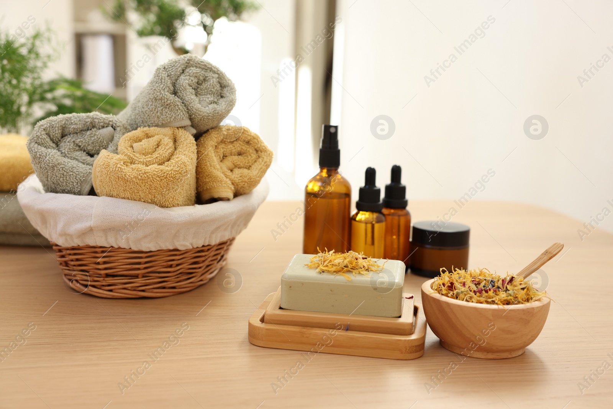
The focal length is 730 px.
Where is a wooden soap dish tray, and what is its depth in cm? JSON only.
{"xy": [336, 337], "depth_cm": 57.5}
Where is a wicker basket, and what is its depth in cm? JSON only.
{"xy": [139, 269], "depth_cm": 65.3}
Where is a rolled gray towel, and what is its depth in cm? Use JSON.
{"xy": [182, 97], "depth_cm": 65.8}
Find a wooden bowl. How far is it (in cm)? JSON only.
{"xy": [484, 324], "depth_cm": 55.2}
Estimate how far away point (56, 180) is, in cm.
64.6
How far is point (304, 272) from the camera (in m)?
0.59
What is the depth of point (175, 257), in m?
0.65
